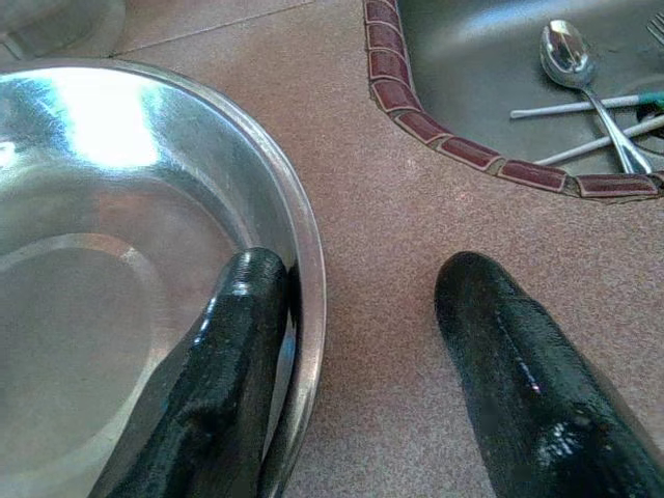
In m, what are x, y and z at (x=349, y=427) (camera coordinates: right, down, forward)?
(0.004, 0.043, 0.099)

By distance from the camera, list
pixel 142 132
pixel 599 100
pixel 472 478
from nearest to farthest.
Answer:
pixel 472 478 < pixel 142 132 < pixel 599 100

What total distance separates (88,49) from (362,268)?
0.672 feet

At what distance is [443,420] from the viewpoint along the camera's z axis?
3.71 inches

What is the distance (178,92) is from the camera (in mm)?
122

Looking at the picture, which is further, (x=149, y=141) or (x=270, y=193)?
(x=149, y=141)

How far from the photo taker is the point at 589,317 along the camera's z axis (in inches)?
3.82

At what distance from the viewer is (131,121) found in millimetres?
136

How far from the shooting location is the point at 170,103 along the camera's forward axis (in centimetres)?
12.6

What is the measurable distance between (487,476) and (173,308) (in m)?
0.095

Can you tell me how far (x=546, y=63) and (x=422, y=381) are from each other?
13.16 inches

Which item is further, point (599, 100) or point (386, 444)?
point (599, 100)

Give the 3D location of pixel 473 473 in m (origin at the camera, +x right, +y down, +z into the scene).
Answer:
(0.029, 0.047, 0.088)

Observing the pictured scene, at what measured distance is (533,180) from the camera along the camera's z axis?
0.120 m

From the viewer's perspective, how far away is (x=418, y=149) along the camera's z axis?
136 millimetres

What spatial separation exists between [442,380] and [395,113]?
9.3 cm

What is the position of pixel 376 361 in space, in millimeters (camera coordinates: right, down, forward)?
(10, 28, 105)

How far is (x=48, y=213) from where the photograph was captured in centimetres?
14.8

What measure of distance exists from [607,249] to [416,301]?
0.049 meters

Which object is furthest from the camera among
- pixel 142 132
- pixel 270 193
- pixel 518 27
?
pixel 518 27

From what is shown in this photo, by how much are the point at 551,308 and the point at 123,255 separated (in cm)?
12.9

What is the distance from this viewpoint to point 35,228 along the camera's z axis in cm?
14.7
